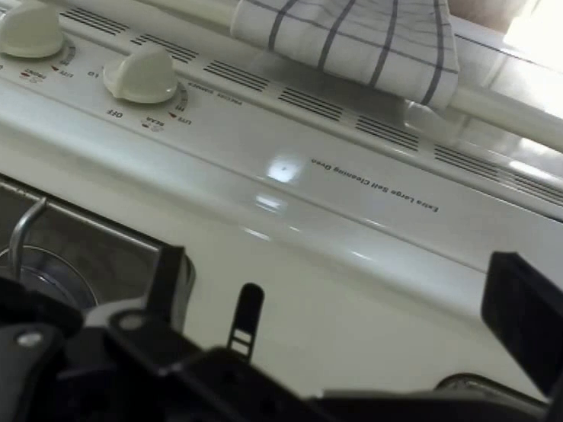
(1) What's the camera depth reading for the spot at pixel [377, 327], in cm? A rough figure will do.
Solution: 35 cm
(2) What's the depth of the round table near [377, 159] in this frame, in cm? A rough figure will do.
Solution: I don't see any round table in this image.
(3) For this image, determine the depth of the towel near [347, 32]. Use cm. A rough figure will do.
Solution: 42 cm
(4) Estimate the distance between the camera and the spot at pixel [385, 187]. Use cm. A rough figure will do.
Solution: 38 cm
